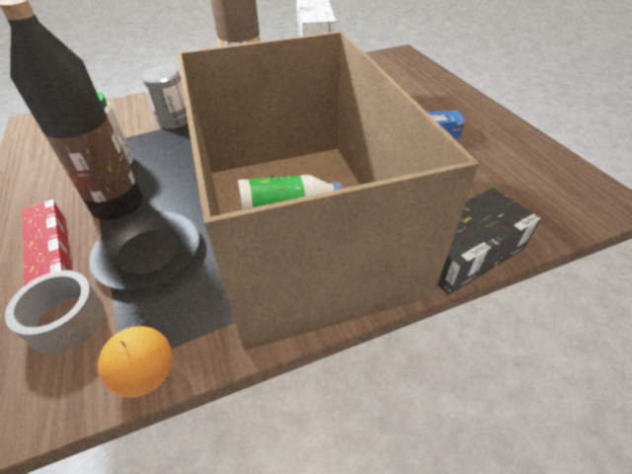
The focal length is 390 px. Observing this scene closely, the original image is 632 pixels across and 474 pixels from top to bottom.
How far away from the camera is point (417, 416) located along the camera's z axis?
1032 mm

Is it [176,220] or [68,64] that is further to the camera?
[176,220]

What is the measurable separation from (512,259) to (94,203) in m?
0.65

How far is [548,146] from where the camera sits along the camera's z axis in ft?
2.54

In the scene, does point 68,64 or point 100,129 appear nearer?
point 68,64

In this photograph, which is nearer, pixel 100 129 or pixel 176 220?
pixel 100 129

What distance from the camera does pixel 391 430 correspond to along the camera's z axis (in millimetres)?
1009

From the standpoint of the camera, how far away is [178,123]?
832 millimetres

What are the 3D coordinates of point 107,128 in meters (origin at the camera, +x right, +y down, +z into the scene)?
(-0.306, -0.159, 0.568)

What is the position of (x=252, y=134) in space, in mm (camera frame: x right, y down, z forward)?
(-114, -184, 696)

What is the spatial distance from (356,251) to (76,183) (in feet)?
1.51

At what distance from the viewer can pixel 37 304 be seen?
1.664ft

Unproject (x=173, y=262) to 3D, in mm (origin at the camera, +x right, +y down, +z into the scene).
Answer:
(-209, 37, 567)

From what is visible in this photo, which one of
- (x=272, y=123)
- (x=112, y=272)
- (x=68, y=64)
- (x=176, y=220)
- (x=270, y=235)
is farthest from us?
(x=272, y=123)

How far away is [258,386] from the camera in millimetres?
1094

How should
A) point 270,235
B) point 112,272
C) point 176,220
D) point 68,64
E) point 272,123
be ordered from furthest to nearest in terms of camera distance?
1. point 272,123
2. point 176,220
3. point 112,272
4. point 68,64
5. point 270,235

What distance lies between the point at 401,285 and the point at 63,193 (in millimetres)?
616

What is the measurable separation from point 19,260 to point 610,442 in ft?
4.42

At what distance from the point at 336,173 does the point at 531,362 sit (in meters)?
0.87

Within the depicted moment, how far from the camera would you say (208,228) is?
32.5 centimetres

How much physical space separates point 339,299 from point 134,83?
8.317ft

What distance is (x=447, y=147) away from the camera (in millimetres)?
405

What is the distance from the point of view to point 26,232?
57.0 centimetres
